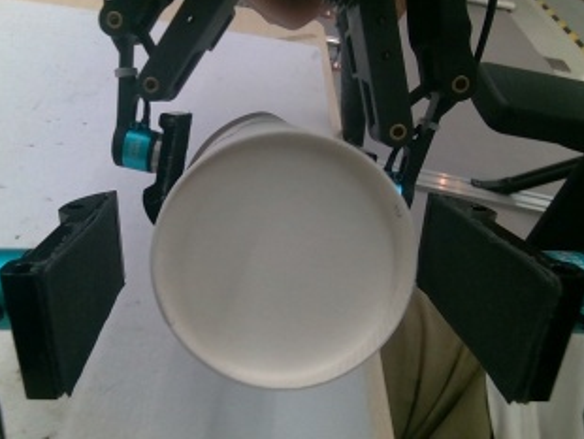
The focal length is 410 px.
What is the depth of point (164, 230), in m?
0.080
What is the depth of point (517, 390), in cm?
7.0
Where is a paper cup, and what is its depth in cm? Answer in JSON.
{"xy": [285, 247], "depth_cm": 8.1}
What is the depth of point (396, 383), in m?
0.295
